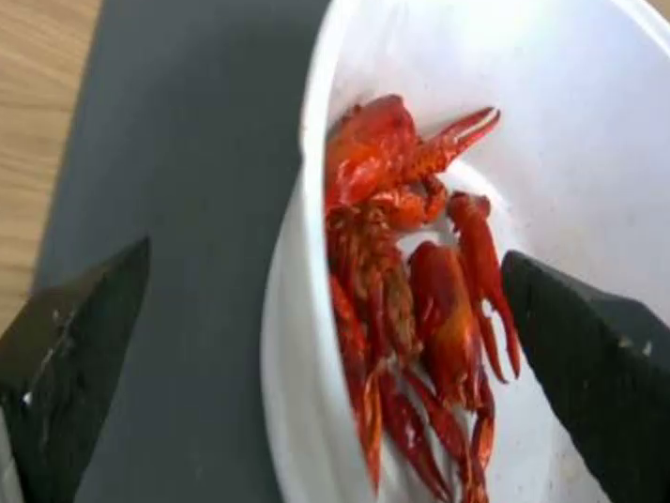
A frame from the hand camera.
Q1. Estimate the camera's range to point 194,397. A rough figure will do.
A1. 7 inches

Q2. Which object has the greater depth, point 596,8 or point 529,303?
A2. point 596,8

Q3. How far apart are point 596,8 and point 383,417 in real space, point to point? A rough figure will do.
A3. 6 inches

